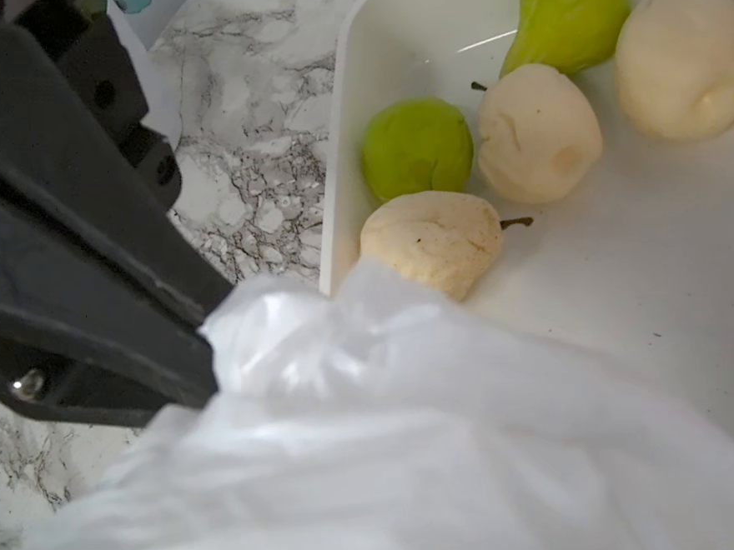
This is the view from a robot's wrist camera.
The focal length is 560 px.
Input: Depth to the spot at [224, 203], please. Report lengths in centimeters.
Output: 48.9 cm
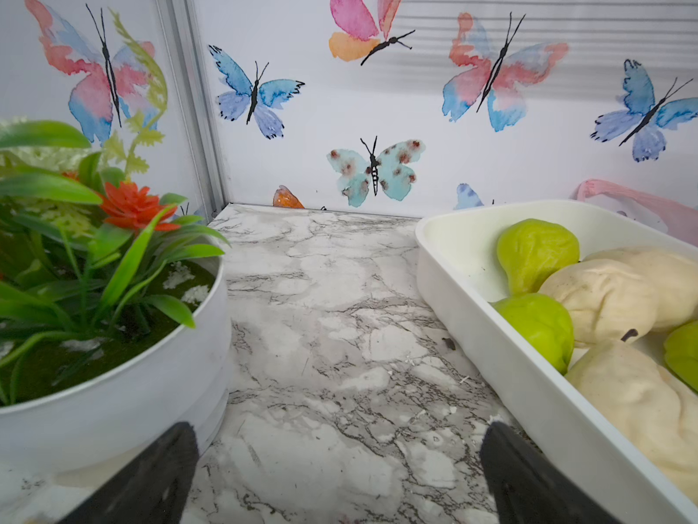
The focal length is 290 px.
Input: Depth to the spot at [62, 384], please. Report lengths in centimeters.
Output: 10.2 cm
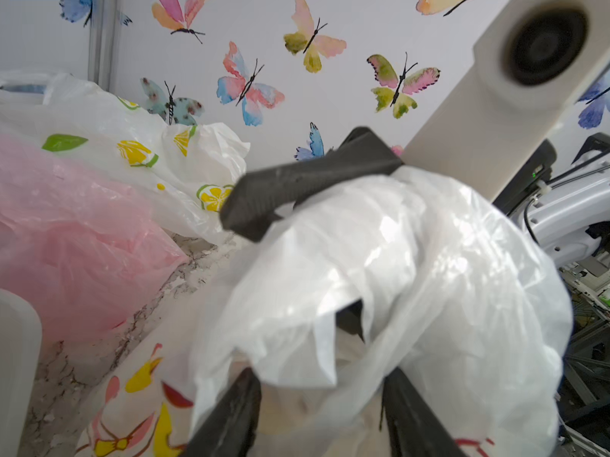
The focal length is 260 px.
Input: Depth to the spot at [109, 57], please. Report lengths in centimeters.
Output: 59.6 cm
